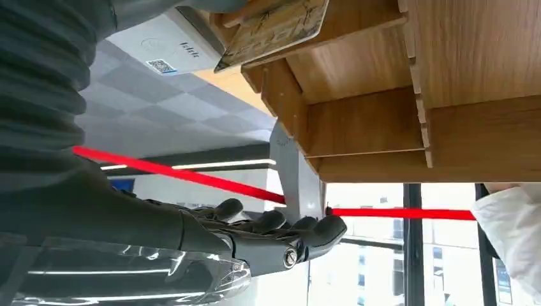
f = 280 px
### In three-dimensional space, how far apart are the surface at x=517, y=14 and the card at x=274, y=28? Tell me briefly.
roughly 0.144 m

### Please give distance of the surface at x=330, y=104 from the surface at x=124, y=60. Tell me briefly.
Close to 1.938 m.

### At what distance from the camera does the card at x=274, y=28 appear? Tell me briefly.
Depth: 0.128 m.

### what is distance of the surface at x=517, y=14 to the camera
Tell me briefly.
About 0.157 m.

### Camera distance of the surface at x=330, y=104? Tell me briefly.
Maybe 0.251 m.

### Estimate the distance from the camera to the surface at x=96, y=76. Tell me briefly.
Around 2.078 m.

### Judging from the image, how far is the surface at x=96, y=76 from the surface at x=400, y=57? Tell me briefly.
Approximately 2.415 m.

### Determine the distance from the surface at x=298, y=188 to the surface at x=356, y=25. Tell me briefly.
Best guess: 1.188 m.

